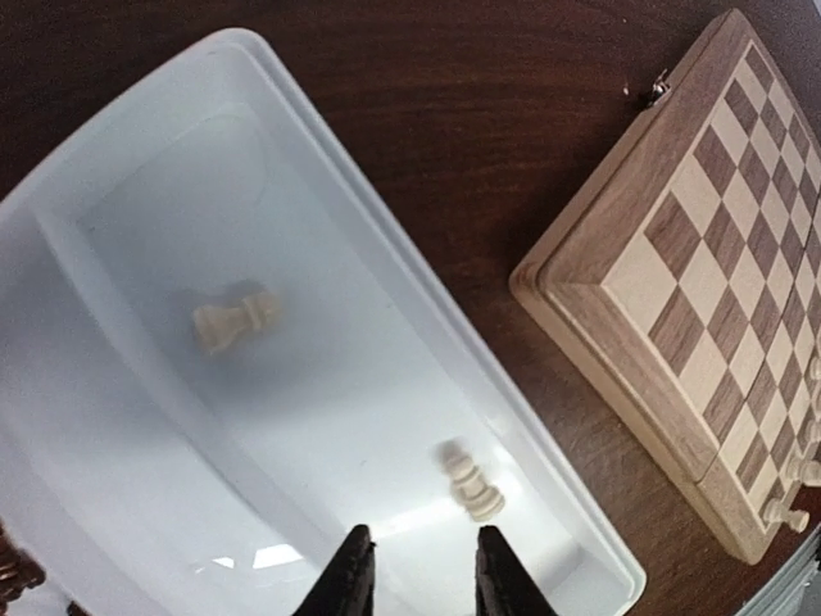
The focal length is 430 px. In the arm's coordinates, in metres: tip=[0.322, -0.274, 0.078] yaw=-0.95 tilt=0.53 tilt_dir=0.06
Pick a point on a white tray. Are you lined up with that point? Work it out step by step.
White tray: pixel (181, 481)
Where the gripper would land: (375, 466)
Offset right in the picture ≈ -0.074 m
Offset up in the picture ≈ -0.005 m
Picture right, in the arm's axes = (cos(yaw), sin(yaw)) = (cos(-0.95), sin(-0.95)) = (0.582, -0.813)
Picture up, in the arm's axes = (-sin(yaw), cos(yaw)) = (0.813, 0.582)
Move = offset right · picture right + offset up · picture up = -0.074 · (0.582, -0.813) + (-0.005) · (0.813, 0.582) = (-0.047, 0.057) m
New position = tip + move = (0.322, -0.274) + (-0.047, 0.057) = (0.275, -0.217) m
Distance to move = √((-0.047)² + 0.057²) = 0.074 m
Lined up (within 0.02 m)? 0.074 ≥ 0.02, so no
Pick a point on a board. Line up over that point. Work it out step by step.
Board: pixel (671, 281)
Where the gripper would land: (375, 466)
Offset right in the picture ≈ 0.124 m
Offset up in the picture ≈ 0.072 m
Picture right, in the arm's axes = (cos(yaw), sin(yaw)) = (cos(-0.95), sin(-0.95)) = (0.582, -0.813)
Picture up, in the arm's axes = (-sin(yaw), cos(yaw)) = (0.813, 0.582)
Move = offset right · picture right + offset up · picture up = 0.124 · (0.582, -0.813) + 0.072 · (0.813, 0.582) = (0.131, -0.059) m
New position = tip + move = (0.322, -0.274) + (0.131, -0.059) = (0.453, -0.333) m
Distance to move = √(0.131² + (-0.059)²) = 0.144 m
Lined up to begin with (within 0.02 m)? 0.144 ≥ 0.02, so no
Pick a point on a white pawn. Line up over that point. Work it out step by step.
White pawn: pixel (218, 326)
Where the gripper would land: (375, 466)
Offset right in the picture ≈ -0.056 m
Offset up in the picture ≈ 0.052 m
Picture right, in the arm's axes = (cos(yaw), sin(yaw)) = (cos(-0.95), sin(-0.95)) = (0.582, -0.813)
Picture up, in the arm's axes = (-sin(yaw), cos(yaw)) = (0.813, 0.582)
Move = offset right · picture right + offset up · picture up = -0.056 · (0.582, -0.813) + 0.052 · (0.813, 0.582) = (0.010, 0.076) m
New position = tip + move = (0.322, -0.274) + (0.010, 0.076) = (0.332, -0.198) m
Distance to move = √(0.010² + 0.076²) = 0.077 m
Lined up to begin with (within 0.02 m)? 0.077 ≥ 0.02, so no
